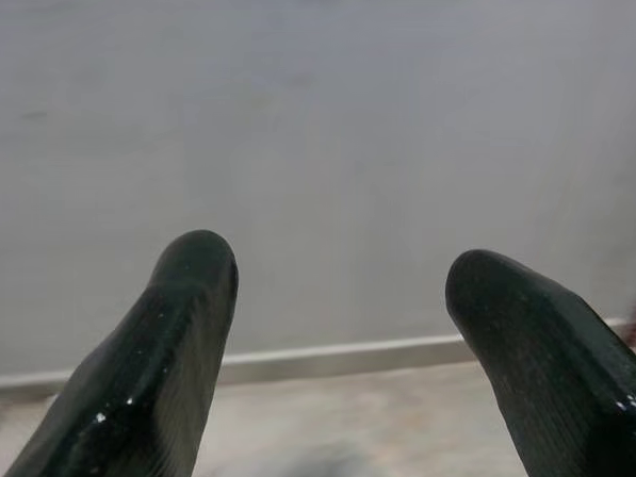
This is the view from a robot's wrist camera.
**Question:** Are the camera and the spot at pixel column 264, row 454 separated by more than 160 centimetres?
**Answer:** no

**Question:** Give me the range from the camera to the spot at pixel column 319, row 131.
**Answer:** Around 73.5 centimetres.

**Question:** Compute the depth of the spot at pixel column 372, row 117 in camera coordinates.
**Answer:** I'd estimate 72.9 centimetres.

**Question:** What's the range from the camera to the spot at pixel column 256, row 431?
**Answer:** Depth: 90.6 centimetres.

